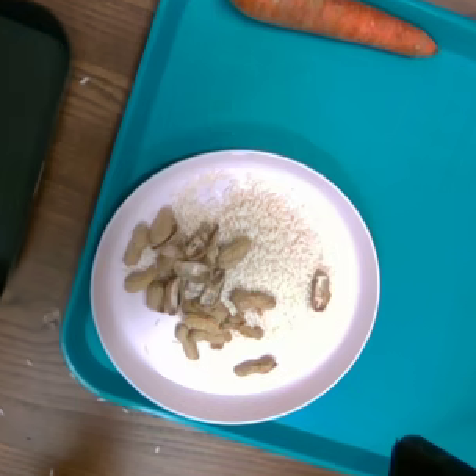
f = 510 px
> If someone blew on the carrot from the side facing the middle of the photo, which way would it drift in the image, right or left?
right
> In a list sorted by decreasing x-coordinate, would an object exactly at the image centre come after or before the carrot?
after
